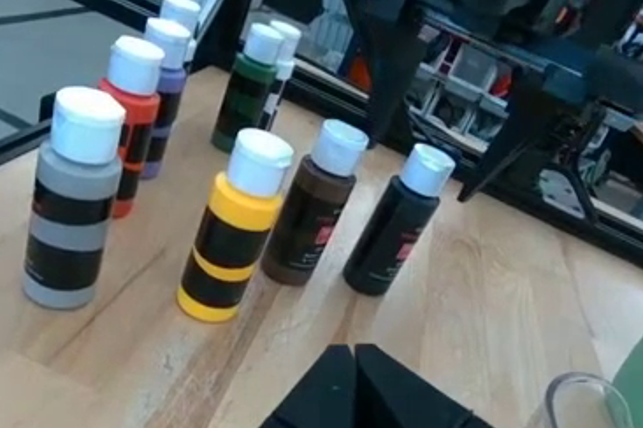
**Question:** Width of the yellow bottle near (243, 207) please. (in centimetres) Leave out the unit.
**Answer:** 3.0

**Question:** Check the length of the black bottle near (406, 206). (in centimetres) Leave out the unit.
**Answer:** 10.1

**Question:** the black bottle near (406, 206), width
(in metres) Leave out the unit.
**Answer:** 0.031

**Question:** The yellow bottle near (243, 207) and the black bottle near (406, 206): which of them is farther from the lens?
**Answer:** black bottle

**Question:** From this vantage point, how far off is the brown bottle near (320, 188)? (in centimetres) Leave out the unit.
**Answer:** 31.0

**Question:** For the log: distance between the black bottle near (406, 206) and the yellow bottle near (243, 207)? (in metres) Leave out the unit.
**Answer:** 0.116

